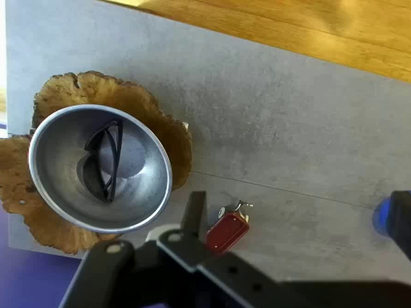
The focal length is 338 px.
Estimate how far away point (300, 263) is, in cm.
65.2
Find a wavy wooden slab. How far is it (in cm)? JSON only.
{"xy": [140, 94], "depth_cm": 47.0}
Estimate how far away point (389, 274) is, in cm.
66.9
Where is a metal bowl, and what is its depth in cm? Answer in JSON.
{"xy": [60, 184], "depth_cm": 51.3}
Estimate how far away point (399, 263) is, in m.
0.658
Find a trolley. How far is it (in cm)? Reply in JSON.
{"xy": [228, 229], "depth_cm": 58.2}
